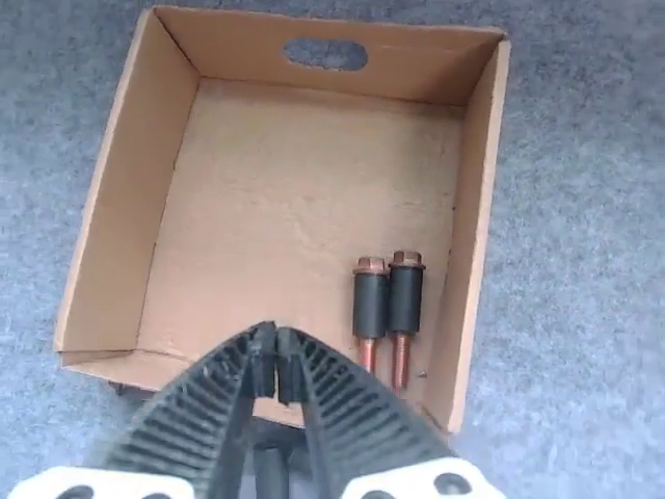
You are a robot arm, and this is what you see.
Distance, the cardboard box at (113,228) to the surface at (646,322)? Report lengths in mm. Number only.
Answer:
287
For this image, is the cardboard box at (113,228) less than 400 mm away from the camera?
Answer:
yes
Where along the depth axis is the surface at (192,29), counting from the camera? Report lengths in mm. Number only.
Answer:
266
I'd like the distance from the camera to the surface at (646,322). Report lengths in mm. Number only.
Answer:
251
Of the two, the surface at (615,315) and the surface at (56,312), which one is farther back?
Answer:
surface at (56,312)
Camera distance of the surface at (92,370)? Report lengths in mm. Number only.
Answer:
228
Could you estimate how far the surface at (29,237) is from the camera? Report lengths in mm. Number only.
Answer:
315
Say the depth of the surface at (62,98). Report lengths in mm. Number only.
Answer:
330
